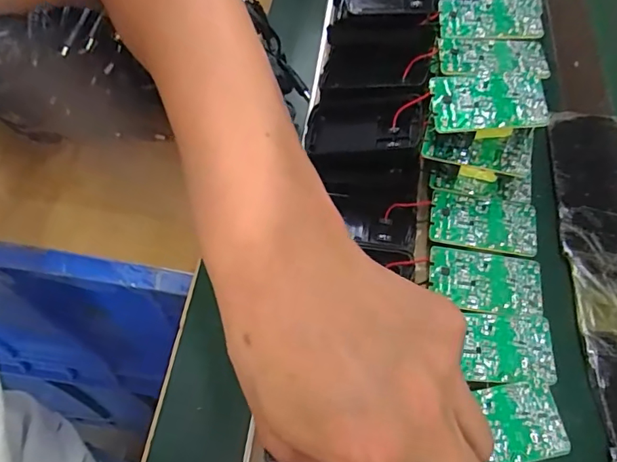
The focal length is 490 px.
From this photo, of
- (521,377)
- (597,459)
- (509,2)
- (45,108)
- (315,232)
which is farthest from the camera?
(45,108)

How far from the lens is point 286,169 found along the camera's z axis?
21.2cm

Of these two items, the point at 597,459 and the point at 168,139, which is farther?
the point at 168,139

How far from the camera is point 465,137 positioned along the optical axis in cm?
28.1

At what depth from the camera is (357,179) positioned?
299mm

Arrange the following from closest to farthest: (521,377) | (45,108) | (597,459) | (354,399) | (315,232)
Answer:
(354,399) < (315,232) < (521,377) < (597,459) < (45,108)

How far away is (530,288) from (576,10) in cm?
46.1

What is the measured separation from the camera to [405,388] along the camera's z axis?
0.533ft

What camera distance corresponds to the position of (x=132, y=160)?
0.43 metres

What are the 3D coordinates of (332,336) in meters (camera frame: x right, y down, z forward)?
(0.009, 0.037, 0.170)

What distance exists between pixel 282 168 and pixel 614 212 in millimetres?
300

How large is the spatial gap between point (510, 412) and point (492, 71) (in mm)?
190

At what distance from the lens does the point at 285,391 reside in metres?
0.17

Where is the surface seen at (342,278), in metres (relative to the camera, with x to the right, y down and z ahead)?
(0.013, 0.018, 0.184)

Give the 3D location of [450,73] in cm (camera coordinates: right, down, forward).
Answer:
(8.2, -9.1, 28.5)

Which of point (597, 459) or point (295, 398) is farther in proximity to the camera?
point (597, 459)

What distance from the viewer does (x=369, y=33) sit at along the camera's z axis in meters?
0.34

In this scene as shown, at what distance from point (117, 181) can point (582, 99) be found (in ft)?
1.40

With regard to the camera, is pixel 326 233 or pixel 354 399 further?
pixel 326 233

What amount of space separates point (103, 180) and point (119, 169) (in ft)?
0.05

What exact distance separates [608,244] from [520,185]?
12.1 centimetres

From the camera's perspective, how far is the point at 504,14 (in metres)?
0.31

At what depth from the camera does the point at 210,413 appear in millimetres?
306
